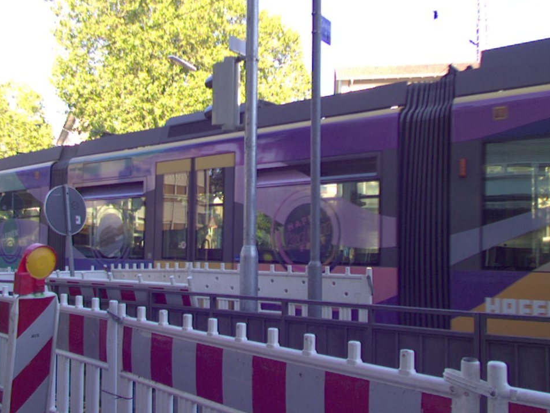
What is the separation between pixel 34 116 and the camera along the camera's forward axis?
6154 centimetres

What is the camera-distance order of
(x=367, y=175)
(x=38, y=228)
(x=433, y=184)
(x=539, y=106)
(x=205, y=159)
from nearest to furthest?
(x=539, y=106), (x=433, y=184), (x=367, y=175), (x=205, y=159), (x=38, y=228)

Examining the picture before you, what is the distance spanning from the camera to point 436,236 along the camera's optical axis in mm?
6103

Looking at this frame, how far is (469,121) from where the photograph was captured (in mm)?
6027

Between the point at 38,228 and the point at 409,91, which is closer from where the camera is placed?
the point at 409,91

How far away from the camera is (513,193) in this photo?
575 centimetres

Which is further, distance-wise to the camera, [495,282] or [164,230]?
[164,230]

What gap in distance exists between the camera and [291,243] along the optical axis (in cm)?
700

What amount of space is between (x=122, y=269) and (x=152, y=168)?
1.56 meters

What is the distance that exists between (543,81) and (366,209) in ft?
6.80

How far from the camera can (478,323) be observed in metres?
5.84

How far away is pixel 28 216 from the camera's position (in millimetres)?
10518

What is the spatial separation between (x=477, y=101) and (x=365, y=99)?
1.37m

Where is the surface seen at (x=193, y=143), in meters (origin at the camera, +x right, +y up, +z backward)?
(-1.17, 0.87, -8.14)

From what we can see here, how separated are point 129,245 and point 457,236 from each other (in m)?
4.94

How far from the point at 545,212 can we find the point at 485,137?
867 millimetres

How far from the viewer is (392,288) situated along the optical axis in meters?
6.37

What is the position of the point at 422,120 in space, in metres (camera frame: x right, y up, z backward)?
(1.53, 0.87, -6.28)

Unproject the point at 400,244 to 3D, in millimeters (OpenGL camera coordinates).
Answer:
(1333, -405, -6387)

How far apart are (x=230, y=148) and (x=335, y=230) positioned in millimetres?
1901

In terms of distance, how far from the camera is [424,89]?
6496 mm

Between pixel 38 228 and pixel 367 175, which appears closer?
pixel 367 175

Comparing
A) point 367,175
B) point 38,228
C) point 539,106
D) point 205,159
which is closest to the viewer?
point 539,106
